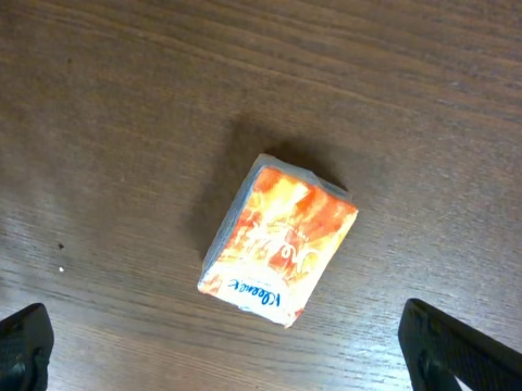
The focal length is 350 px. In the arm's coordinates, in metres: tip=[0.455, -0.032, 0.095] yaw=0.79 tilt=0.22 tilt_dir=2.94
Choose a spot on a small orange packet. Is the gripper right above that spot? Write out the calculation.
Small orange packet: at (288, 221)
Going straight down, the gripper lands at: (245, 224)
Offset right in the picture ~ 0.020 m
Offset up in the picture ~ 0.003 m
Picture right, in the arm's axes = (cos(yaw), sin(yaw)) = (cos(0.79), sin(0.79)) = (0.704, 0.710)
Picture up, in the arm's axes = (-sin(yaw), cos(yaw)) = (-0.710, 0.704)
Move = offset right * picture right + offset up * picture up = 0.020 * (0.704, 0.710) + 0.003 * (-0.710, 0.704) = (0.012, 0.016) m
Goal = tip + move = (0.455, -0.032) + (0.012, 0.016) = (0.467, -0.016) m
Length of the move = sqrt(0.012**2 + 0.016**2) = 0.02000 m
Lined up (within 0.02 m)? 0.02000 >= 0.02, so no
